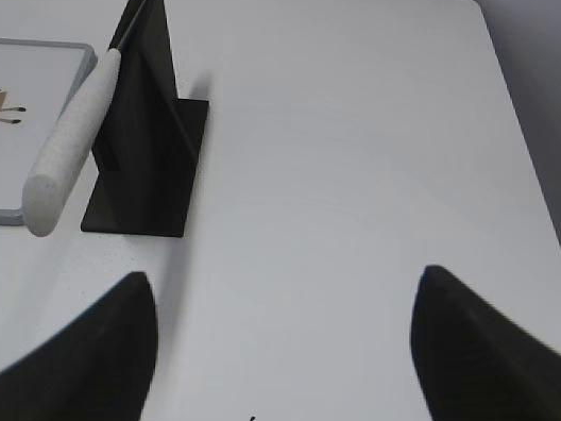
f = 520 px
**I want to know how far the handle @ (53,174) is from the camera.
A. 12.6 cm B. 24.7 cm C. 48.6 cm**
B.

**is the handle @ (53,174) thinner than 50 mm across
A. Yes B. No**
A.

